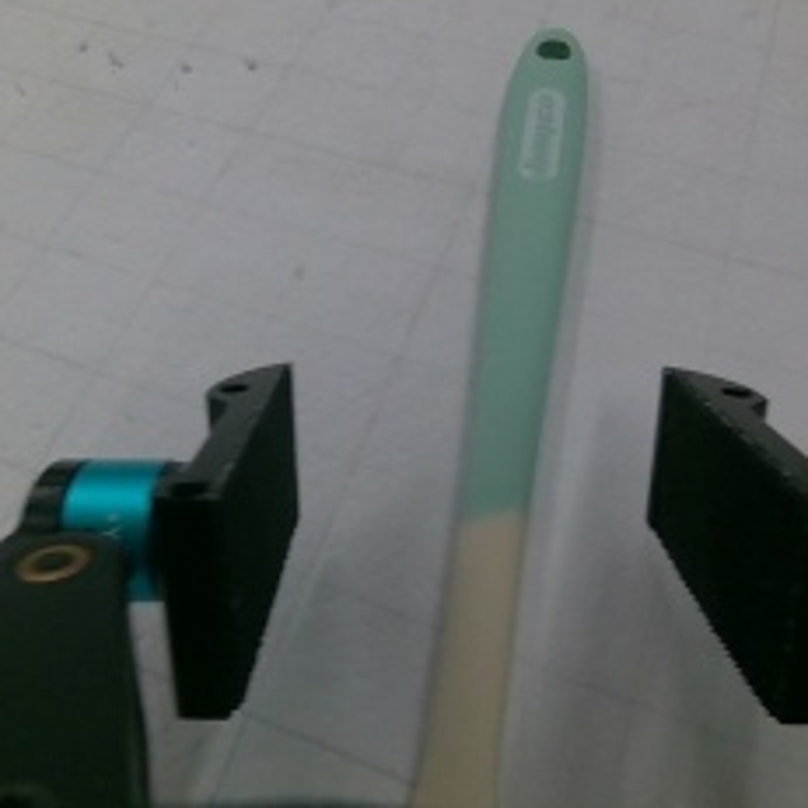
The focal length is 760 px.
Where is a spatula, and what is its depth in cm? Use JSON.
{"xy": [519, 390], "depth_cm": 12.4}
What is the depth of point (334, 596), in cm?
11.0
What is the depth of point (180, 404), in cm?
12.6
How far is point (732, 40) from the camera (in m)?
0.166
